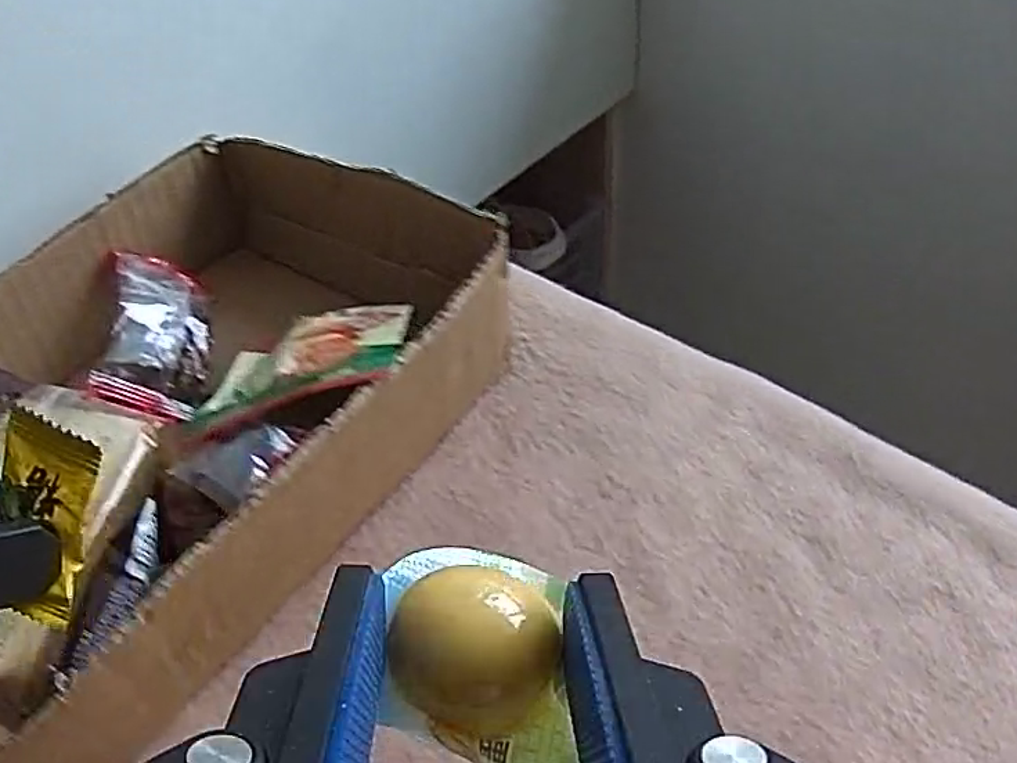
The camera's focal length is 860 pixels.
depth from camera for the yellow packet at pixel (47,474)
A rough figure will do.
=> I'd estimate 16 centimetres.
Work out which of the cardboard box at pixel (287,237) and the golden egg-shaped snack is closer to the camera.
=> the golden egg-shaped snack
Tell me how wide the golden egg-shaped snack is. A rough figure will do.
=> 2 centimetres
